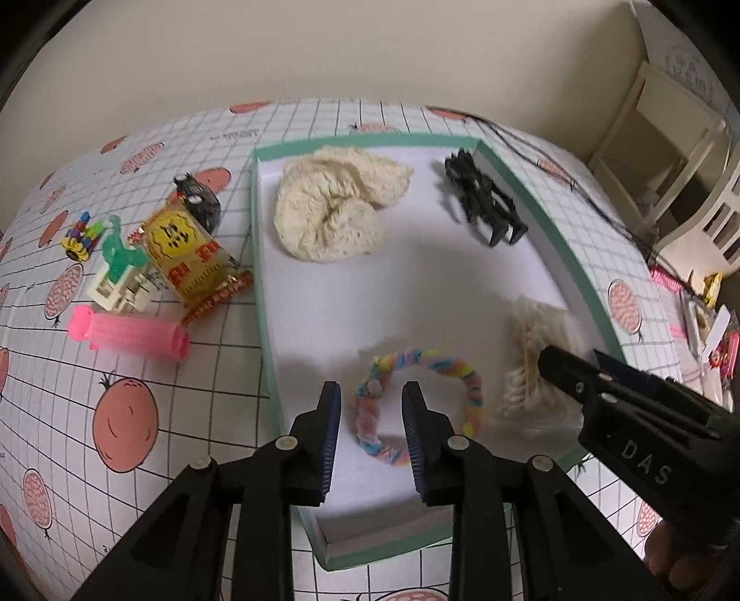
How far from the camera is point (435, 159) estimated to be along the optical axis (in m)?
0.253

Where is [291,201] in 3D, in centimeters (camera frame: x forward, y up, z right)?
(17.1, 7.7, -5.1)

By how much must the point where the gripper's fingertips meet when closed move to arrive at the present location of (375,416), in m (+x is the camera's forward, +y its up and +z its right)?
(0.003, -0.014, 0.004)

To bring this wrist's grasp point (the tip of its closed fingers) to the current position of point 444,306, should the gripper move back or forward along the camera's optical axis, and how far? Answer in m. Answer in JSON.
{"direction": "forward", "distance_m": 0.048}

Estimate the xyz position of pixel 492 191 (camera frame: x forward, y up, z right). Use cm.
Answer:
(21.5, 11.1, 10.8)

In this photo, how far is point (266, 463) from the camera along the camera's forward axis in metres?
0.067

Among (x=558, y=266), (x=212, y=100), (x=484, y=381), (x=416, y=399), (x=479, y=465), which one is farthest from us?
(x=212, y=100)

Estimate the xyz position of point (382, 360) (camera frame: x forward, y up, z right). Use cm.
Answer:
(14.2, -2.1, 0.7)

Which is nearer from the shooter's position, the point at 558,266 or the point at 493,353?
the point at 493,353

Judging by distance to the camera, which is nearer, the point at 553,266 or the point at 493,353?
the point at 493,353

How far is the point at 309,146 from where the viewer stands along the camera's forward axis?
212mm

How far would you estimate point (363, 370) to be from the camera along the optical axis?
156 mm

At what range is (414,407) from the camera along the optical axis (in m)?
0.099

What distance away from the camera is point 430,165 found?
0.809 ft

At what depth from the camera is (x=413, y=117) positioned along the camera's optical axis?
306mm

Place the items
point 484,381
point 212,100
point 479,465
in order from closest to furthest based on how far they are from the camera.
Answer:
point 479,465
point 484,381
point 212,100

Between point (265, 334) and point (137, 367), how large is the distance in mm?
106

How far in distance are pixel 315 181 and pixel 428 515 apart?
213 mm

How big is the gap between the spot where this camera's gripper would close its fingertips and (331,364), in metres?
0.033

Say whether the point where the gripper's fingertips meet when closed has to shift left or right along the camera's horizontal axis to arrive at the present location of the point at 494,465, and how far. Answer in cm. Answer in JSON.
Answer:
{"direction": "right", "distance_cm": 3.5}

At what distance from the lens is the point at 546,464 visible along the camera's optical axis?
62 millimetres

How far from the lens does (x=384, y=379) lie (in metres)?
0.143

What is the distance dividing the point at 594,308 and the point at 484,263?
0.320 feet

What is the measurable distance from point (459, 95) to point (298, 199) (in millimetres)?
382

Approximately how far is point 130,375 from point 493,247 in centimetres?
28.4

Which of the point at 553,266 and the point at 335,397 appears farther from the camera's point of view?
the point at 553,266

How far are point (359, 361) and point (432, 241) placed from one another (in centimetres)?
10.6
